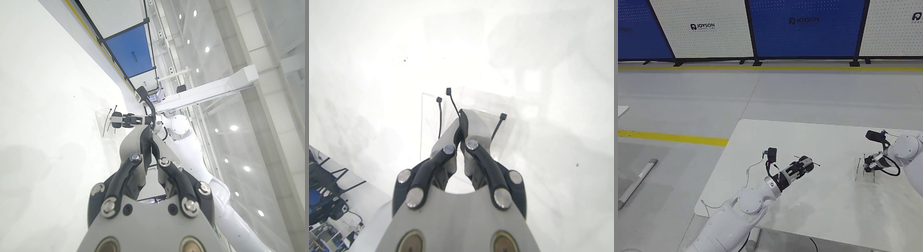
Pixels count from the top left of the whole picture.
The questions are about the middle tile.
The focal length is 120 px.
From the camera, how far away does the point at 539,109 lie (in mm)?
118

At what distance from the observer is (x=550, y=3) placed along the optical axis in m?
0.08

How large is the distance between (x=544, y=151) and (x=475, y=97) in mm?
102

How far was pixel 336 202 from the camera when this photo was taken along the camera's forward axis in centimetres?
307.5

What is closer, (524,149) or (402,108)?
(524,149)

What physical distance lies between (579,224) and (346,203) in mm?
5143

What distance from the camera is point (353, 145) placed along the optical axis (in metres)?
0.31

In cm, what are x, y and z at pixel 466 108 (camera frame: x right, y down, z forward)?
(0.7, -2.4, 14.8)

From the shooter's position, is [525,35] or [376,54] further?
[376,54]

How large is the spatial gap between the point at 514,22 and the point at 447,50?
71 mm

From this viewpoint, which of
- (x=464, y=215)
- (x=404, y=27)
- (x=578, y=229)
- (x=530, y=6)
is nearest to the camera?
(x=464, y=215)

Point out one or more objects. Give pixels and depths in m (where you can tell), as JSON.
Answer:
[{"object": "clear plate", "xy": [425, 123]}, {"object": "tabletop", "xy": [375, 67], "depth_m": 0.177}, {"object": "zip tie", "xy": [452, 101]}]

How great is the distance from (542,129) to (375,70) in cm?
25.5

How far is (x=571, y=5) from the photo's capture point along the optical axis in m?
0.08

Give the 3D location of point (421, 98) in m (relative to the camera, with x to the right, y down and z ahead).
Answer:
(-0.059, -0.042, 0.168)

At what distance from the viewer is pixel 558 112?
0.372 ft

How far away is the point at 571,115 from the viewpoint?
0.11 meters

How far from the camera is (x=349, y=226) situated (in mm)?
3218
